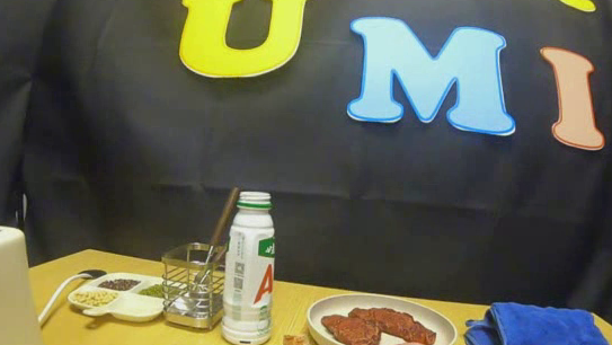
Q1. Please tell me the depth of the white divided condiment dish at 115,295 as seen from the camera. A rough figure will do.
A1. 453 millimetres

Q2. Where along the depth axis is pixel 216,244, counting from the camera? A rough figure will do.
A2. 508 millimetres

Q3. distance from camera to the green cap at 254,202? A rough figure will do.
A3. 415 millimetres

